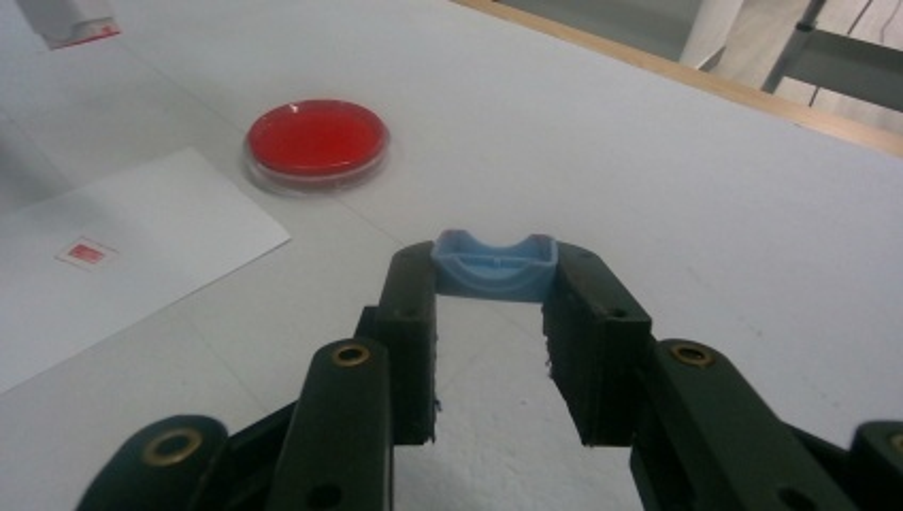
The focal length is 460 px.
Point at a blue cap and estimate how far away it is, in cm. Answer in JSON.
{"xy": [495, 262], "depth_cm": 9.7}
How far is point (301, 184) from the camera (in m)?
0.24
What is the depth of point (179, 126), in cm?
28.2
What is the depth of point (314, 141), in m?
0.26
